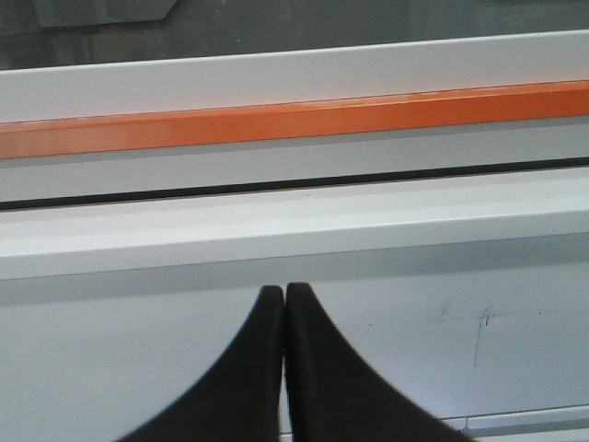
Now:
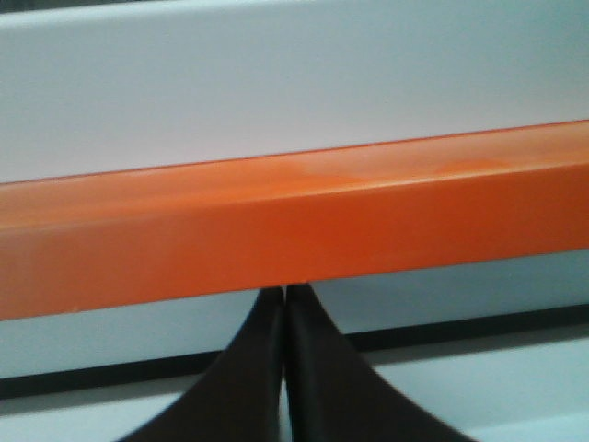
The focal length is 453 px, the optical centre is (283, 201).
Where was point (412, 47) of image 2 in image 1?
[351, 56]
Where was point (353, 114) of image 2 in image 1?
[332, 79]
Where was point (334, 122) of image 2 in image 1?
[325, 82]
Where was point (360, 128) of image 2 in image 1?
[334, 84]
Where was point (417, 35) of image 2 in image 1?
[352, 52]
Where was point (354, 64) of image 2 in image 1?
[331, 61]
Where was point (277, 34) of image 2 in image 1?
[306, 51]
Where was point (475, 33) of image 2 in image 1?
[372, 52]
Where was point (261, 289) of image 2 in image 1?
on the gripper
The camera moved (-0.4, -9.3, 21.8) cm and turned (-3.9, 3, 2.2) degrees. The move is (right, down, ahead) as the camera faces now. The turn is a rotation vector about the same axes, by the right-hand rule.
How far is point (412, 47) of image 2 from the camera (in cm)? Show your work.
Match in image 1: (351, 56)
Lens distortion: small
With the camera's turn undone = (351, 56) rotated by (3.9, -3, -2.2) degrees = (322, 20)
Parallax in x = 322 - 412 = -90 px
Pixels from centre = 322 - 283 = 39 px
Depth = (focal length * move right - pixels from centre * move ahead) / parallax = (453 * (-0.4) - 39 * 21.8) / (-90) = (-181.2 - 850.2) / (-90) = -1031.4 / (-90) = 11.5 cm
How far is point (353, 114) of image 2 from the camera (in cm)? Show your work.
Match in image 1: (332, 79)
Lens distortion: small
With the camera's turn undone = (332, 79) rotated by (3.9, -3, -2.2) degrees = (304, 44)
Parallax in y = 44 - 114 = -70 px
Pixels from centre = 44 - 201 = -157 px
Depth = (focal length * move down - pixels from centre * move ahead) / parallax = (453 * (-9.3) - (-157) * 21.8) / (-70) = (-4212.9 - (-3422.6)) / (-70) = -790.3 / (-70) = 11.3 cm
